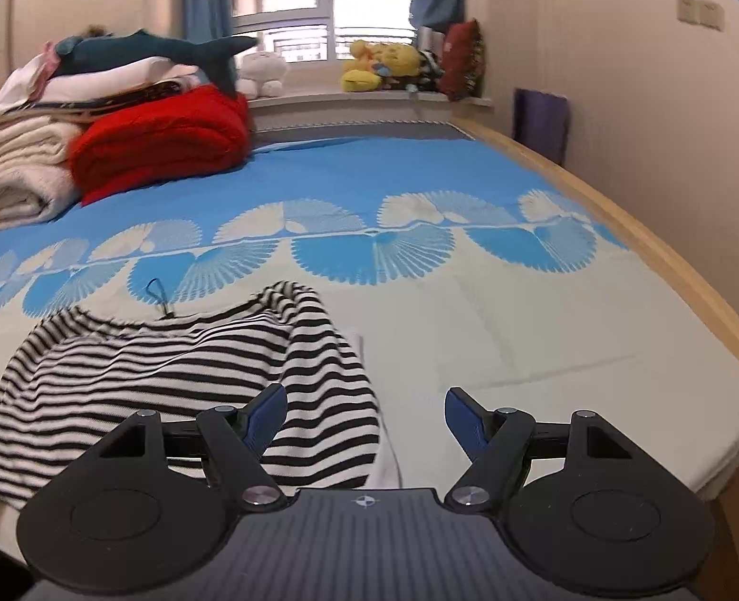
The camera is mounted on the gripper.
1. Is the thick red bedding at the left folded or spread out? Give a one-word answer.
Folded
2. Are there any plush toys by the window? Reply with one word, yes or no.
Yes
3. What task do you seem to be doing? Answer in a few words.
Handling a striped garment
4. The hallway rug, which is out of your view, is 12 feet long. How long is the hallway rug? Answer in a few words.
12 feet
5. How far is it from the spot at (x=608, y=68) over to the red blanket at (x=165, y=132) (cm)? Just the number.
138.3
